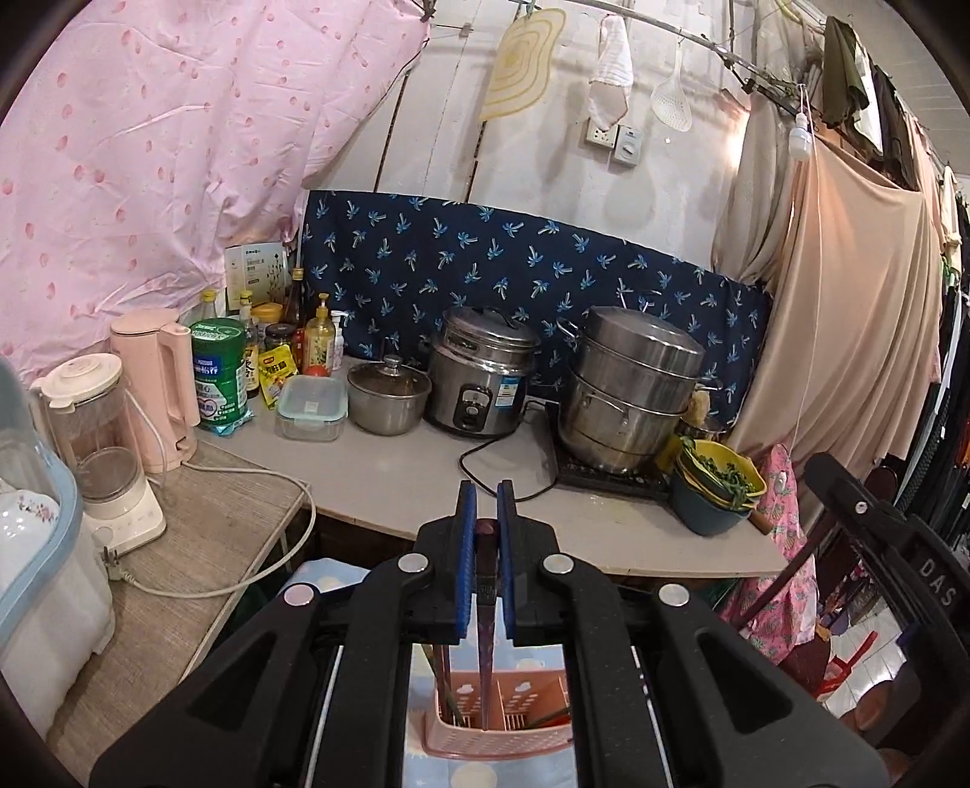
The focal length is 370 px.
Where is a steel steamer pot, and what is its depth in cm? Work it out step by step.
Location: (483, 354)
Endpoints: (430, 362), (527, 381)
Size in pixels = √((527 - 430)² + (381 - 362)²) = 99 px
Physical size ≈ 22.0 cm
Distance from the camera = focal length × physical size / size in pixels = 370 × 22.0 / 99 = 82.2 cm
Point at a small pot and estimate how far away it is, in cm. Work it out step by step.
Location: (388, 392)
Endpoints: (349, 397), (429, 393)
Size in pixels = √((429 - 349)² + (397 - 393)²) = 80 px
Physical size ≈ 17.4 cm
Distance from the camera = focal length × physical size / size in pixels = 370 × 17.4 / 80 = 80.5 cm
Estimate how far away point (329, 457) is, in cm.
66.1
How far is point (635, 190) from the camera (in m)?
0.950
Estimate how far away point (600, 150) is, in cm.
90.8
